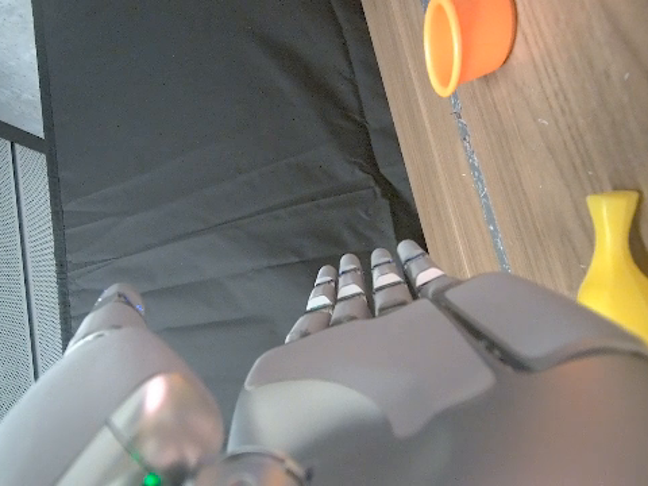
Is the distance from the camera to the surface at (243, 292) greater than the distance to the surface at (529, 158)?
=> yes
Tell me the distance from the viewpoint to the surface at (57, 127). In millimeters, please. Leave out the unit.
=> 710
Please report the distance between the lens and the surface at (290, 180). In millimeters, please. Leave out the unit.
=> 610
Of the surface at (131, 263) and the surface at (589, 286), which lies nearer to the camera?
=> surface at (589, 286)
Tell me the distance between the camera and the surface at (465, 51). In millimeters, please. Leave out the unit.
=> 202
